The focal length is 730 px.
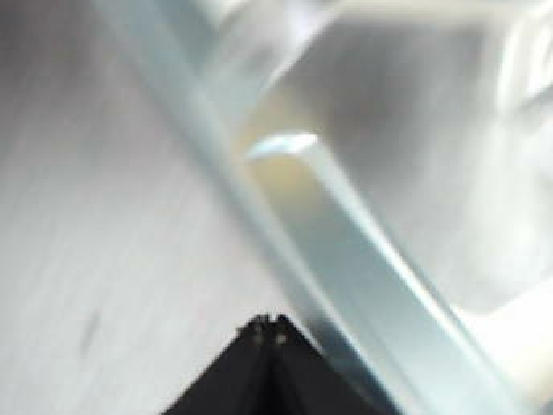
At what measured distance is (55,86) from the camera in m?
0.207

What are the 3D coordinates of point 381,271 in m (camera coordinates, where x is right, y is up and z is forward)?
(0.025, -0.015, 0.171)

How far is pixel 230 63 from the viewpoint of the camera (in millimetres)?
197

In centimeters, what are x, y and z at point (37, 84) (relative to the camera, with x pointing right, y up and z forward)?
(-6.6, 3.4, 20.2)

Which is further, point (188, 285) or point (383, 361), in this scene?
point (188, 285)

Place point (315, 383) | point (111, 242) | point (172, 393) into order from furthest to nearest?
point (172, 393) > point (111, 242) > point (315, 383)

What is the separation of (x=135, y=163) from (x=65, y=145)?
2.6 centimetres

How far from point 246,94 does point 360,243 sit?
5.3 cm

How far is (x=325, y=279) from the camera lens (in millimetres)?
161

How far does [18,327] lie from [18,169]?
43 mm

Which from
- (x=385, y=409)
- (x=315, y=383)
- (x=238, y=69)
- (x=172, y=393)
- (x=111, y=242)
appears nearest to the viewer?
(x=315, y=383)

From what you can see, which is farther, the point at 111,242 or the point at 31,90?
the point at 111,242

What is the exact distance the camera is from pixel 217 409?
3.75 inches

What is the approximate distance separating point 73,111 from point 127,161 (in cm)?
2.5

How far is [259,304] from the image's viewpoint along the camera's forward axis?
278mm

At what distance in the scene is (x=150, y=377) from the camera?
238 mm

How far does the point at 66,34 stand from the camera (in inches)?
8.20

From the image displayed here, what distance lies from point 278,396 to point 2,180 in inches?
4.73

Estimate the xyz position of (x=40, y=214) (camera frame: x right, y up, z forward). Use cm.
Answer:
(-6.6, -0.2, 20.5)

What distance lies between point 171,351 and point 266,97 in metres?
0.094

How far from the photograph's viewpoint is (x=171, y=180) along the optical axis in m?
0.242

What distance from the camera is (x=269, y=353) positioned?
0.373ft

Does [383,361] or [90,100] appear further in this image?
[90,100]
